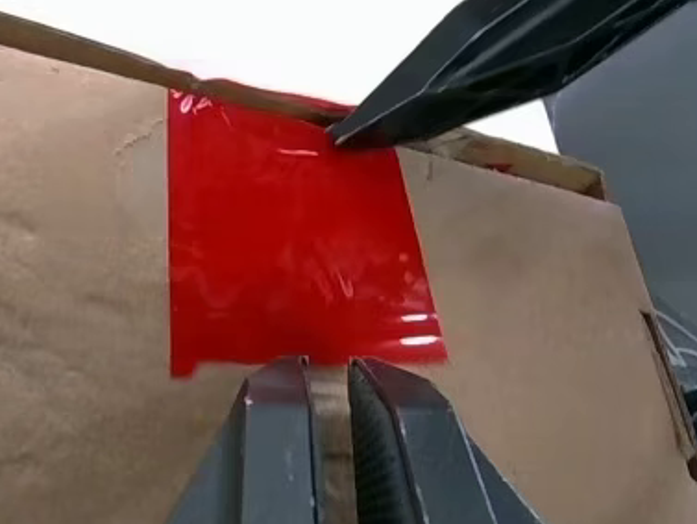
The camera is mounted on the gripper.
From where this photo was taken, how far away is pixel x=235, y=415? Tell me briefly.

Approximately 8.4cm.

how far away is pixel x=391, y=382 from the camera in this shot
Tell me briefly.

About 9.1cm.

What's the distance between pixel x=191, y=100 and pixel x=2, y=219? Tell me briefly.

Roughly 4.2cm in a straight line.

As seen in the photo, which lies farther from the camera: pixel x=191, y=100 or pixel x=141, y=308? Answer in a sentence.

That would be pixel x=191, y=100.

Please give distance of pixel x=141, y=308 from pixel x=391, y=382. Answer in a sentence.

My estimate is 3.9cm.

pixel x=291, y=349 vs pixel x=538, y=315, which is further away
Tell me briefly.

Probably pixel x=538, y=315.

